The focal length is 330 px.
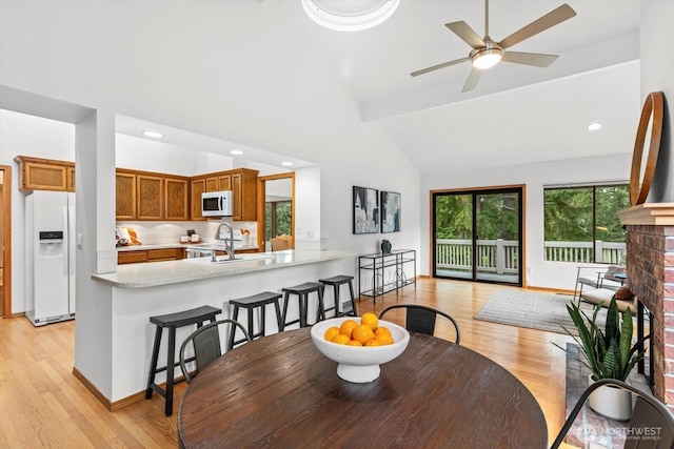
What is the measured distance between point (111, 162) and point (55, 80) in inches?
24.0

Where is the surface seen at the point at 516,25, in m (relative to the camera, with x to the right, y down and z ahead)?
(1.89, -2.10, 3.53)

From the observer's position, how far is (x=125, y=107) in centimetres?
262

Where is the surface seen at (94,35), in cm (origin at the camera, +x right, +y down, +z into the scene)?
(-176, -137, 242)

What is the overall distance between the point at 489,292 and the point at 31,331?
6.48 meters

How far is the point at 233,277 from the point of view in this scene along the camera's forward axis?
3.09 m

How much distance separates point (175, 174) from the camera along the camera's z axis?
6.58 m

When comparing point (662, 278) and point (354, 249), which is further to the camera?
point (354, 249)

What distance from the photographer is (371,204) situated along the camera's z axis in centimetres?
557

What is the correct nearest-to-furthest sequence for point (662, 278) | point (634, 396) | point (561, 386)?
point (662, 278)
point (634, 396)
point (561, 386)

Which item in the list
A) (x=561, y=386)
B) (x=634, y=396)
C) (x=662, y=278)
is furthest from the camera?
(x=561, y=386)

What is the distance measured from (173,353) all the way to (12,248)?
12.3 feet

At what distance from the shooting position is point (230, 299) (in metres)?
3.06

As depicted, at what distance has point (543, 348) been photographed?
3348 millimetres

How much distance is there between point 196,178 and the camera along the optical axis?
6496mm

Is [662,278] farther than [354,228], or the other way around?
[354,228]

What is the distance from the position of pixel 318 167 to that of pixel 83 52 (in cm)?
273

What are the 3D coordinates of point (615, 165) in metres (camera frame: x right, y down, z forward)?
(4.45, -0.94, 5.34)

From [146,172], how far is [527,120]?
6.26m

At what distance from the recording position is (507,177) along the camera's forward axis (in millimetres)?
6312

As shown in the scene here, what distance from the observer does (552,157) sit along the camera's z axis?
18.9 feet

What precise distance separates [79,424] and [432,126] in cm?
552

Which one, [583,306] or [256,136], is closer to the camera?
[256,136]
